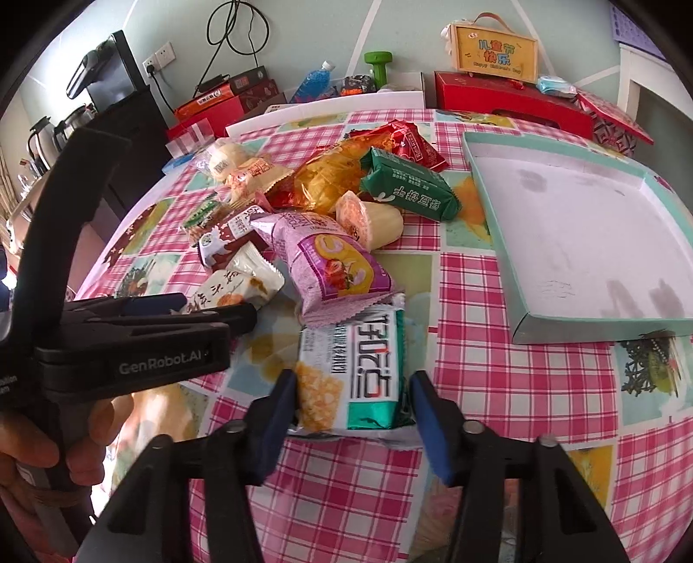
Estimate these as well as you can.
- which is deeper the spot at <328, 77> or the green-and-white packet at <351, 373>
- The spot at <328, 77>.
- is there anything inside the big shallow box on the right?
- No, it's empty.
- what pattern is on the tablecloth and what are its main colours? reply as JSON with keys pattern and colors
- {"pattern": "checked, with picture panels", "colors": ["pink", "white"]}
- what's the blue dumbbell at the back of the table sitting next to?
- The dumbbell at the back is green, not blue, and it's next to a clear bottle with a blue tint and some small items.
